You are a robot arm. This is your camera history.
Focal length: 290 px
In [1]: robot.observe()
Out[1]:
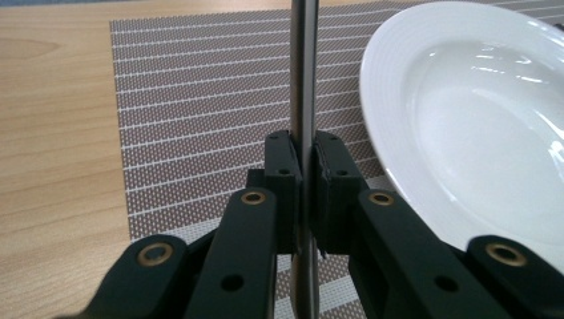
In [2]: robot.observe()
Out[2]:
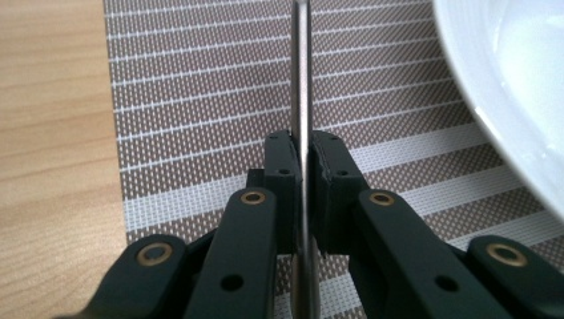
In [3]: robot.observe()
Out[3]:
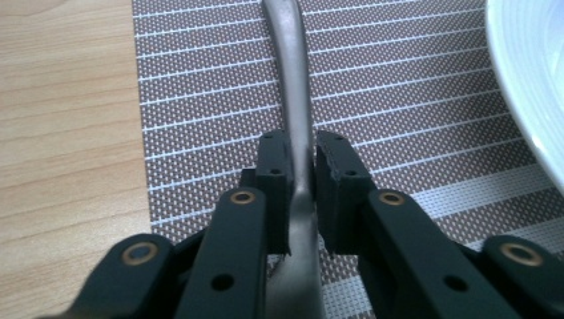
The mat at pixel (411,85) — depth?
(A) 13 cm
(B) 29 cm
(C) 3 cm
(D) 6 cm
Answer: (A) 13 cm
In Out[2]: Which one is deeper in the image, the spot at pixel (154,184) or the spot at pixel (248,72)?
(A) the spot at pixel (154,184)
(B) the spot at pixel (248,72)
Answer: (B) the spot at pixel (248,72)
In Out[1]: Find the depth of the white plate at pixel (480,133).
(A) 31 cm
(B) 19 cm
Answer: (B) 19 cm
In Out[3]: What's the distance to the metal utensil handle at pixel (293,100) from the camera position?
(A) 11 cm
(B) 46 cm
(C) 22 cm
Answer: (A) 11 cm
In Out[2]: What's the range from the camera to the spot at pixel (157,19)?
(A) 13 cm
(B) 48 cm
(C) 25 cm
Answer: (A) 13 cm
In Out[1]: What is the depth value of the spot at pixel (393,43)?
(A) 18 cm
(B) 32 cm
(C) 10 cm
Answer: (A) 18 cm
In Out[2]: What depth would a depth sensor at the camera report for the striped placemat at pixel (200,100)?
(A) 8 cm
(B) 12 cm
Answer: (B) 12 cm
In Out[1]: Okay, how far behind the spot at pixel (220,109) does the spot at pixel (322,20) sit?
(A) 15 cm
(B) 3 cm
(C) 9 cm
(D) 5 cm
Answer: (D) 5 cm
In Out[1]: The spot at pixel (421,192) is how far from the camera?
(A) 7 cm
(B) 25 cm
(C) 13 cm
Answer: (C) 13 cm
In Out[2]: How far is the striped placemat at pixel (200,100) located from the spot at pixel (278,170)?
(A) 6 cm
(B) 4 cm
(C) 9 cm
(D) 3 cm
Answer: (A) 6 cm
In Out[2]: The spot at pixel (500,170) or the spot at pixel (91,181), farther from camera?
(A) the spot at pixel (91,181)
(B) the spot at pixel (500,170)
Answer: (B) the spot at pixel (500,170)
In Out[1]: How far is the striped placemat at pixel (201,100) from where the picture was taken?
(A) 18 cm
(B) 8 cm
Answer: (A) 18 cm
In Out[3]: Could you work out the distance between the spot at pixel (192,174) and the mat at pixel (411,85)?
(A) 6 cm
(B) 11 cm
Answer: (B) 11 cm
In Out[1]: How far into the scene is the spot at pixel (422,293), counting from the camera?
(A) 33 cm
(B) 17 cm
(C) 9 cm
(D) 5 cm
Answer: (D) 5 cm
